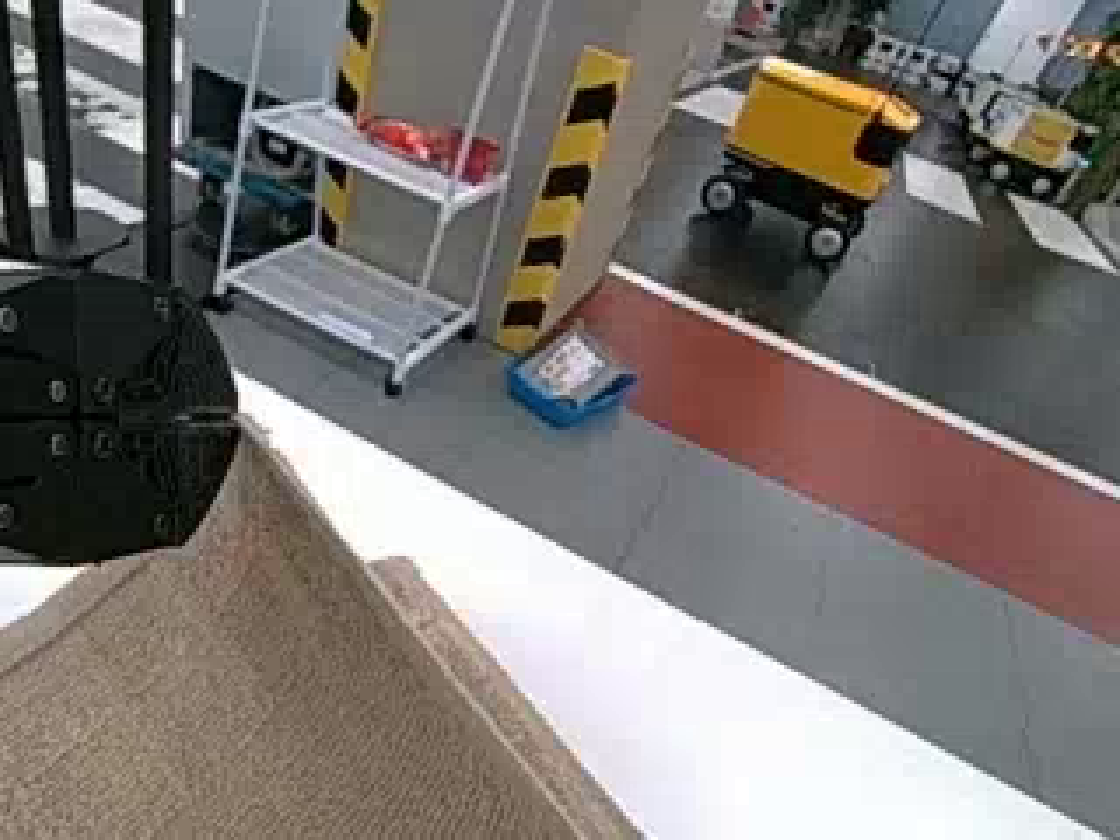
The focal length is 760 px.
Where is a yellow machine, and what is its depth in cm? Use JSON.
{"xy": [820, 131], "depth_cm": 332.4}
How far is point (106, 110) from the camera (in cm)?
289.1
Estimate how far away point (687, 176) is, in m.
4.31
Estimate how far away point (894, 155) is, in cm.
332.2
